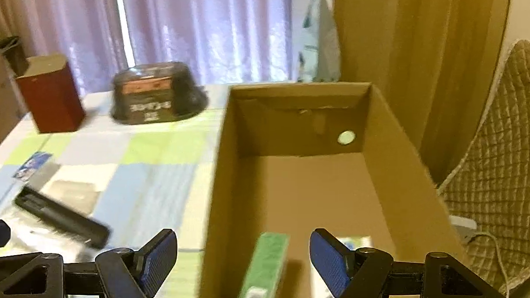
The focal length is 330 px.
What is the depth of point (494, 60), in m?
0.663
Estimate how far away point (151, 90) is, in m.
0.604
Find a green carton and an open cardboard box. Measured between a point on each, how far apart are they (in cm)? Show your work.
Green carton: at (268, 265), depth: about 30.2 cm
Open cardboard box: at (329, 90), depth: about 44.7 cm
Gap in the image plane: about 22.1 cm
Depth gap = 44.7 - 30.2 = 14.5 cm
Total distance = sqrt(gap in the image plane^2 + depth gap^2) = sqrt(22.1^2 + 14.5^2) = 26.4 cm
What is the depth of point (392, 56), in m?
0.692
